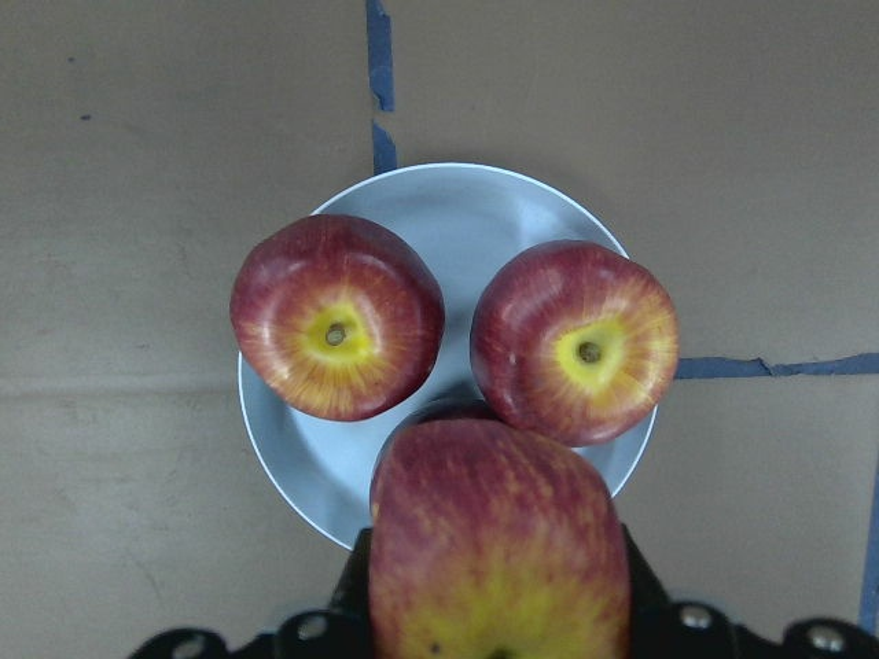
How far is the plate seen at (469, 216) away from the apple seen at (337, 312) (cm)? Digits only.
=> 8.5
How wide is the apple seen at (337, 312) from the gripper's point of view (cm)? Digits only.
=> 6.9
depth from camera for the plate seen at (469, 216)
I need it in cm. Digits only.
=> 27.2
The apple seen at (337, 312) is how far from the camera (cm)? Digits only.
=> 21.5
